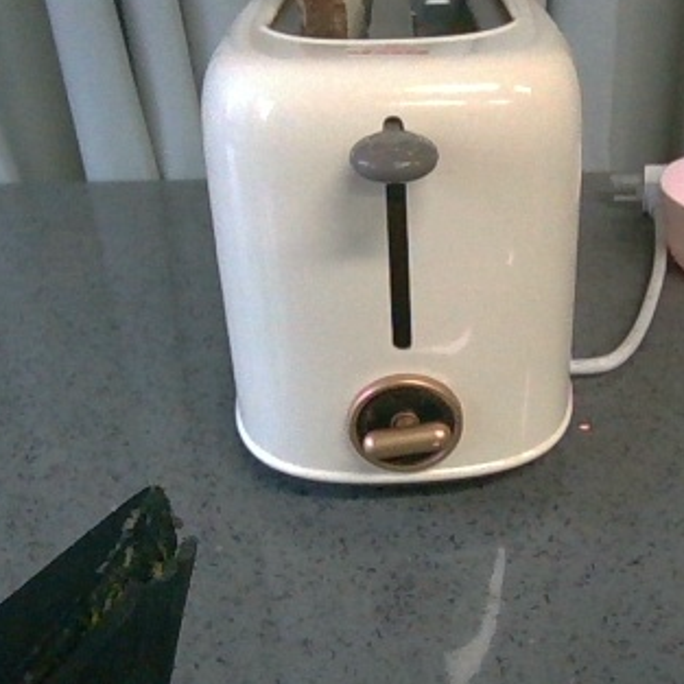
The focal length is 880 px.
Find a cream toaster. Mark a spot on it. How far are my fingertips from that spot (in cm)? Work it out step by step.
Where the fingertips would meet: at (519, 498), depth ≈ 10.2 cm
Cream toaster: at (392, 169), depth ≈ 22.5 cm
Forward = object depth − fingertip depth = 22.5 − 10.2 = 12.3 cm
Right of the fingertips ≈ -2.2 cm
Down from the fingertips ≈ -5.9 cm
Total distance = √(forward² + right² + down²) = √(12.3² + (-2.2)² + (-5.9)²) = 13.8 cm
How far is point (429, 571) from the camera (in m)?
0.296
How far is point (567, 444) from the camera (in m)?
0.355
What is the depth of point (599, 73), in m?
0.588
